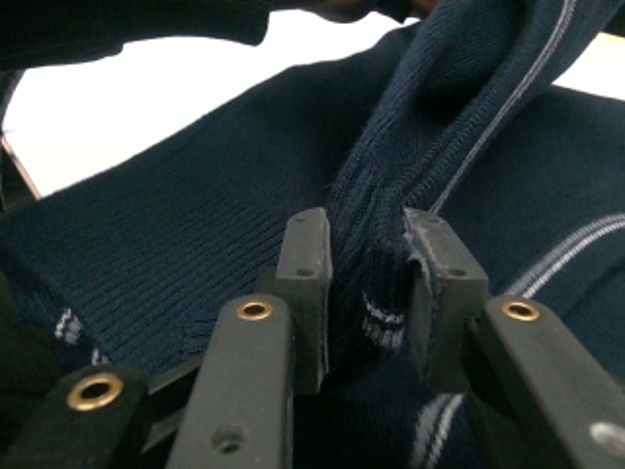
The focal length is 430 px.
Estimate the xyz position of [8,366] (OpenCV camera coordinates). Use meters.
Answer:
(-0.149, 0.065, 0.214)

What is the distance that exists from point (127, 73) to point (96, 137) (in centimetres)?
8.4

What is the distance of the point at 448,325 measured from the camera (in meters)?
0.08

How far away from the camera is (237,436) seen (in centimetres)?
5.0

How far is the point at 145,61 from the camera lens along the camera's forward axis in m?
0.38

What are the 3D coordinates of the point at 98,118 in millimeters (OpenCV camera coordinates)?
(-165, -90, 334)

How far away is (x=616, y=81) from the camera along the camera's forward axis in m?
0.34

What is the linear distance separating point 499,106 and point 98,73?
34.7cm

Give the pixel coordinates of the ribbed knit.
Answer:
[424,126]

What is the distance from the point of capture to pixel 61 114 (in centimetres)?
33.3

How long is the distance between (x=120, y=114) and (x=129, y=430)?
333mm

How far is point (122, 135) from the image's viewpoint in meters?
0.33

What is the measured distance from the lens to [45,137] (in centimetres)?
31.5

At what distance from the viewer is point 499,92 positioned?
0.468 feet

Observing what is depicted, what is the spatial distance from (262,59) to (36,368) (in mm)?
311
